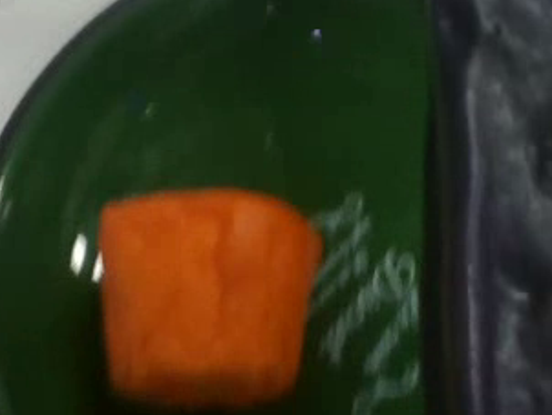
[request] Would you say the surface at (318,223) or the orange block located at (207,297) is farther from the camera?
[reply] the surface at (318,223)
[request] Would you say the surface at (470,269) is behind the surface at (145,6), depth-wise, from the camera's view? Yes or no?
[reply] no
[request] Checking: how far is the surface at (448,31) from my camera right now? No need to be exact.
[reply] 0.17 meters
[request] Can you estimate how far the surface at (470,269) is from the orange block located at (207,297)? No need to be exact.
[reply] 0.13 meters
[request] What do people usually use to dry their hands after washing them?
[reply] a towel
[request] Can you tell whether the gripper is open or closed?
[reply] No, the photo doesn't clearly show whether it is open or closed.
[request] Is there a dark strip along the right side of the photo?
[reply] Yes, a dark, textured strip runs down the right side.
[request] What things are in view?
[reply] orange chunk, green surface with pale markings, dark textured object
